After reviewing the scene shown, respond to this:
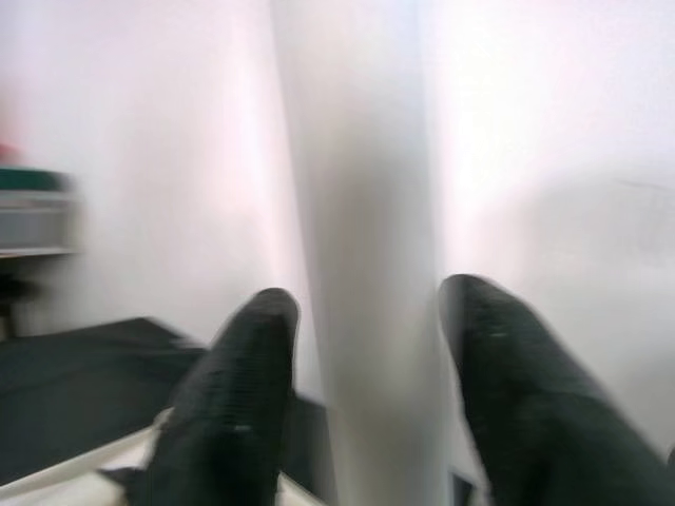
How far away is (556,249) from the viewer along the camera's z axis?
497 millimetres

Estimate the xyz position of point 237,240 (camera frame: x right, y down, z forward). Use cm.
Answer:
(-19.0, -2.4, 79.7)

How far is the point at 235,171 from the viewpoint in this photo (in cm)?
78.9

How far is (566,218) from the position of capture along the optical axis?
0.489 meters

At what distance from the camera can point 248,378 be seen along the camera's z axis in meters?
0.067

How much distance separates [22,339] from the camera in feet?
2.780

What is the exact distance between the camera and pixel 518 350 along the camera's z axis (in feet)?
0.222

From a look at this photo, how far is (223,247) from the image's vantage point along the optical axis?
817 millimetres

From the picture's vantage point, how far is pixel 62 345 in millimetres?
838

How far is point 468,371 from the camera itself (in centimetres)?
7.8

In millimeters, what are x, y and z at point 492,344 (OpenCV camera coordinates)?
(26, 15, 73)

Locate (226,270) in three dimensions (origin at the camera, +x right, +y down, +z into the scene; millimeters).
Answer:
(-217, 31, 816)
